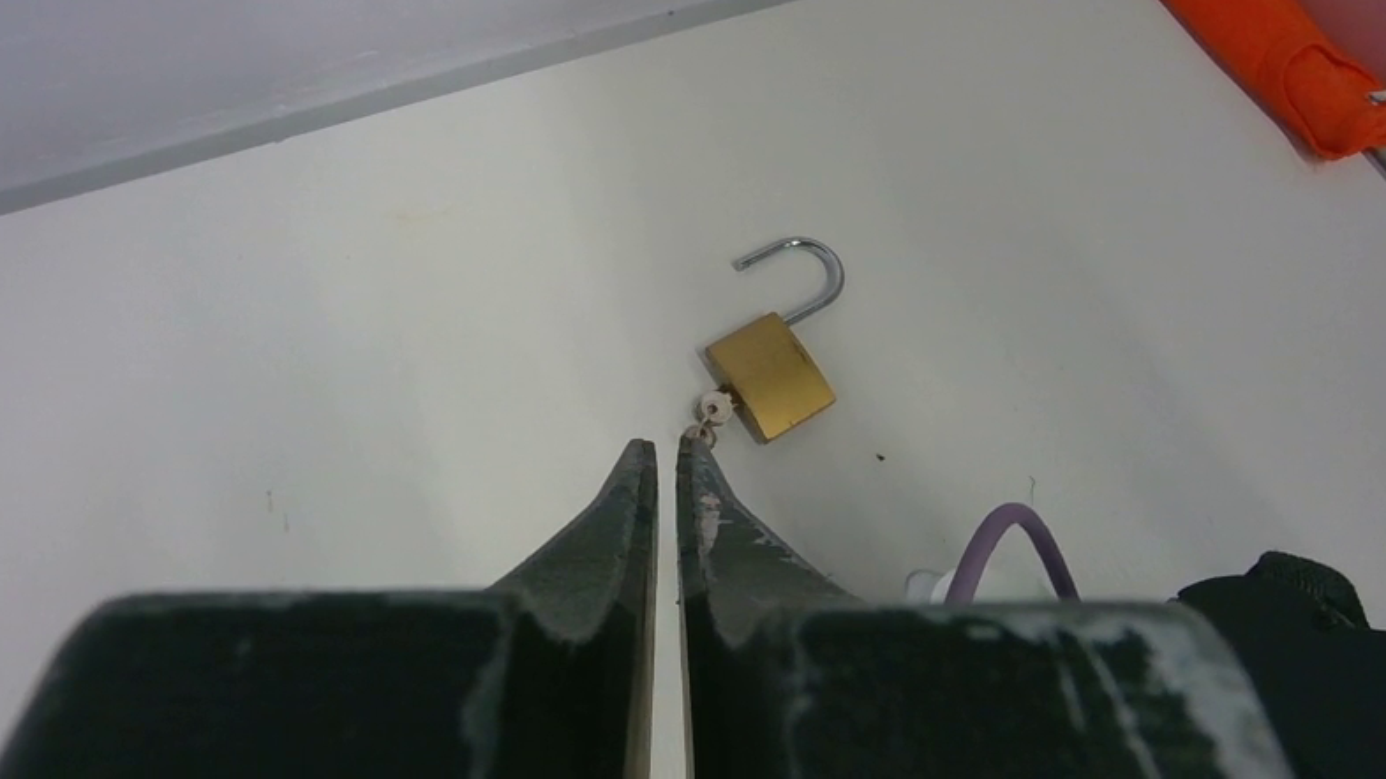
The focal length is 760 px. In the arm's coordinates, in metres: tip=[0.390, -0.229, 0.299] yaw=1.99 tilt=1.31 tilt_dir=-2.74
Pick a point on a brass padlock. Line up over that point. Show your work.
Brass padlock: at (762, 365)
Going straight down, the gripper lands at: (649, 611)
Gap right in the image ~ 0.065 m
Gap up in the image ~ 0.136 m
Image right, in the arm's axes = (cos(yaw), sin(yaw)) = (cos(1.99), sin(1.99)) = (-0.407, 0.913)
Image up, in the arm's axes = (-sin(yaw), cos(yaw)) = (-0.913, -0.407)
Move = gap right * image right + gap up * image up = 0.065 * (-0.407, 0.913) + 0.136 * (-0.913, -0.407) = (-0.151, 0.004) m
New position = tip + move = (0.390, -0.229) + (-0.151, 0.004) = (0.239, -0.225) m
Length of the move = sqrt((-0.151)**2 + 0.004**2) = 0.151 m
Lined up before moving (within 0.02 m)? 0.151 >= 0.02, so no
